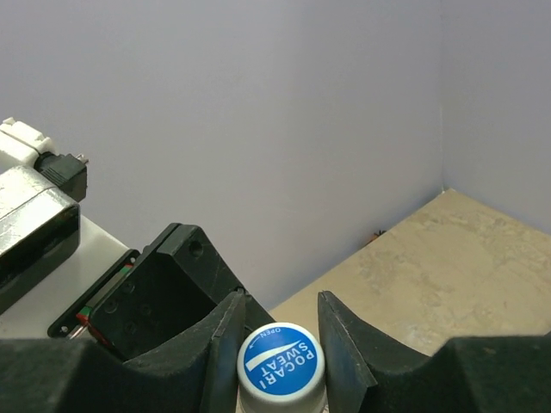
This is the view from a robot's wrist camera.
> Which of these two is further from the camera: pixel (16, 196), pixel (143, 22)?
Pixel (143, 22).
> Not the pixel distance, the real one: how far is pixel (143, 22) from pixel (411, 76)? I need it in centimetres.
About 49.0 centimeters.
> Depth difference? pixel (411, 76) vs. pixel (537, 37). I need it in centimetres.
About 15.0 centimeters.
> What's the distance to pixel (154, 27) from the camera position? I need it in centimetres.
About 48.6 centimeters.
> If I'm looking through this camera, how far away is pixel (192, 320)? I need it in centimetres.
About 19.4 centimeters.
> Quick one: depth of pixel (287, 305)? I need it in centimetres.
About 76.3 centimeters.
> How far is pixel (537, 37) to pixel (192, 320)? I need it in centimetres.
About 66.3 centimeters.
